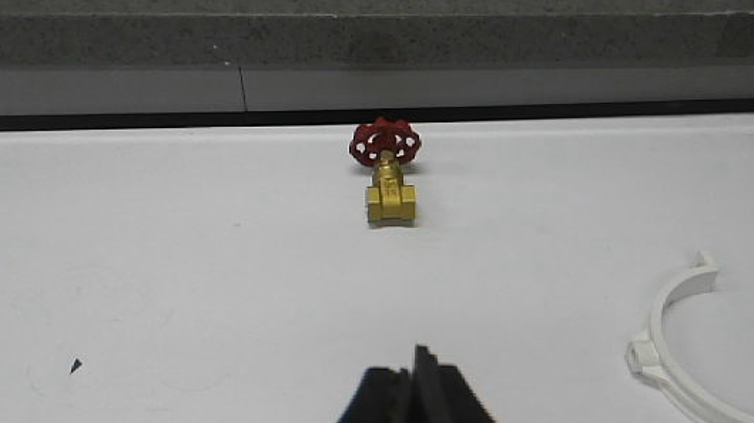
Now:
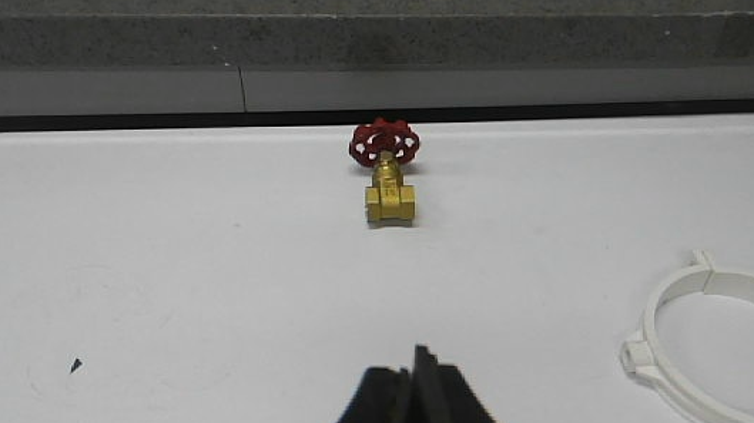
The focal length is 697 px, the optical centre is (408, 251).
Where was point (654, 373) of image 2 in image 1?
[660, 374]
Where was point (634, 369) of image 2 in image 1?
[640, 369]
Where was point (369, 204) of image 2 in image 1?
[370, 204]
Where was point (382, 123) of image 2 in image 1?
[383, 122]
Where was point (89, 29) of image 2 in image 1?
[88, 28]
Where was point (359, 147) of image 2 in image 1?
[360, 146]
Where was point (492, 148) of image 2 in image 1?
[493, 148]
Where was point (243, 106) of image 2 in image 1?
[243, 105]
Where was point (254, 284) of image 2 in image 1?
[255, 284]
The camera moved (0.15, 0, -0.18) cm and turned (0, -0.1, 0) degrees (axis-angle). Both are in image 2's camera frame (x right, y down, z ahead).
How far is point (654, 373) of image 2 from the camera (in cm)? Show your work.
In image 1: (660, 374)
Lens distortion: small
Corrected for the turn = (660, 374) rotated by (0, 0.1, 0) degrees = (661, 374)
Shift in x = 661 − 654 = 7 px, too small to triangulate
Depth ≈ 39.2 cm
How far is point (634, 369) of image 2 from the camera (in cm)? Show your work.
In image 1: (640, 369)
Lens distortion: small
Corrected for the turn = (640, 369) rotated by (0, 0.1, 0) degrees = (641, 369)
Shift in x = 641 − 634 = 7 px, too small to triangulate
Depth ≈ 39.8 cm
